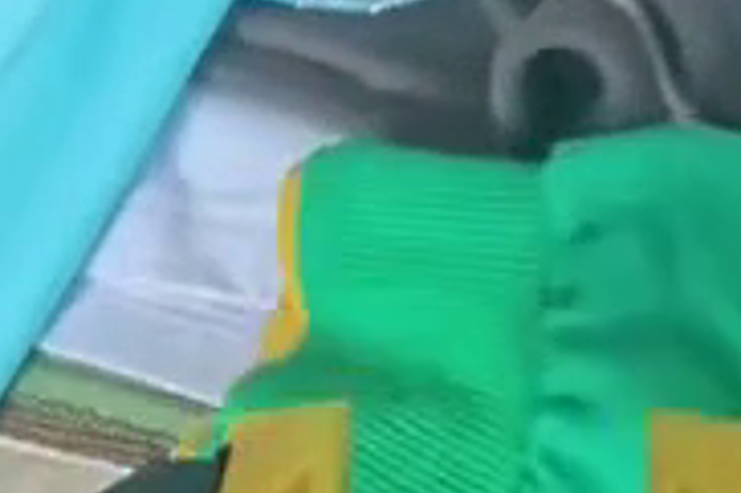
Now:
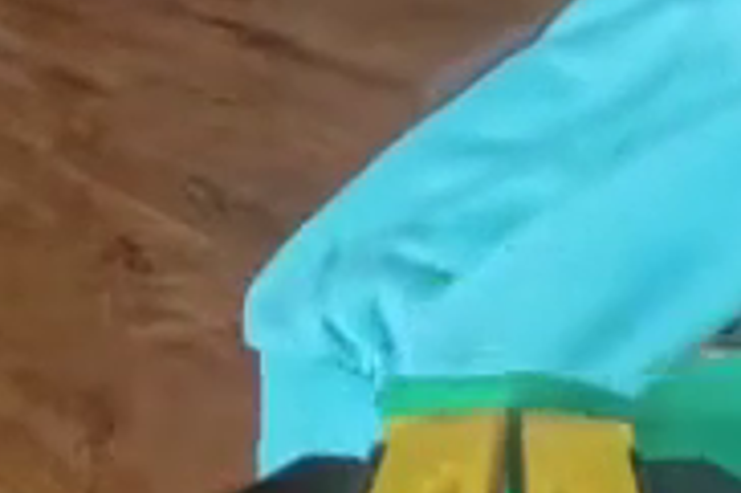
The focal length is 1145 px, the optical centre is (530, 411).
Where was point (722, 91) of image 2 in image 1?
out of view
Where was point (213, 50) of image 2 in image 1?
out of view
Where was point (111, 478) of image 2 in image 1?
out of view
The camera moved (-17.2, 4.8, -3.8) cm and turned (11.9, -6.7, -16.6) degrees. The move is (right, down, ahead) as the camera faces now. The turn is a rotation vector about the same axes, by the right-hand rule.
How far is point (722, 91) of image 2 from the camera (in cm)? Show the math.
Same point in image 1: out of view, so can't triangulate
Estimated depth ≈ 37.8 cm
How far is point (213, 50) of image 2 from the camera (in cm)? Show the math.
Same point in image 1: out of view, so can't triangulate
Estimated depth ≈ 160.8 cm
